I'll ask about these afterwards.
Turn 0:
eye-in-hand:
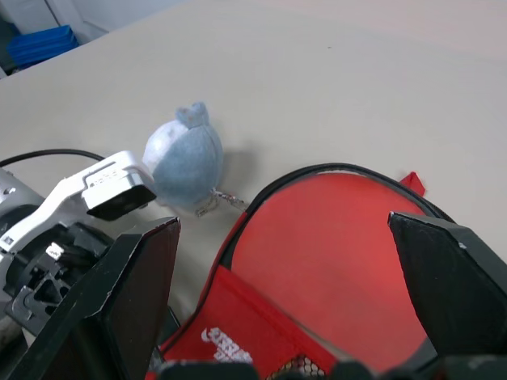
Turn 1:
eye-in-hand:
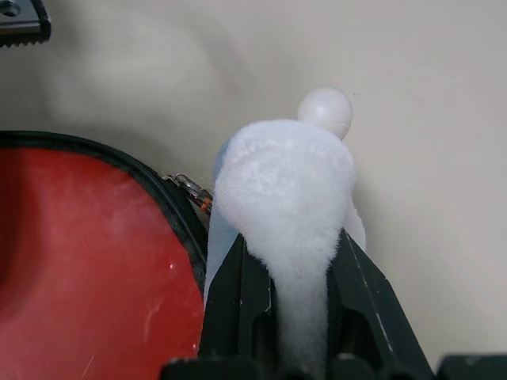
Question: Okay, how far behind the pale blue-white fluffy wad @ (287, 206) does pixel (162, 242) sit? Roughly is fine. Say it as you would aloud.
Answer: five centimetres

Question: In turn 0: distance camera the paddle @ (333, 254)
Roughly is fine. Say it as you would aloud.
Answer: twenty-four centimetres

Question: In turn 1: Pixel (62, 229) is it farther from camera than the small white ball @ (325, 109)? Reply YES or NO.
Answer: YES

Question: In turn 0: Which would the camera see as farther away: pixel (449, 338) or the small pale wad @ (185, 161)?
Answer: the small pale wad @ (185, 161)

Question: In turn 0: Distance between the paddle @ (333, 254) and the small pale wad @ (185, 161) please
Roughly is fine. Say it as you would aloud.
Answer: fourteen centimetres

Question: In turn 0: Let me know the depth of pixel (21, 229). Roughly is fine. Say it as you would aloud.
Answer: eighteen centimetres

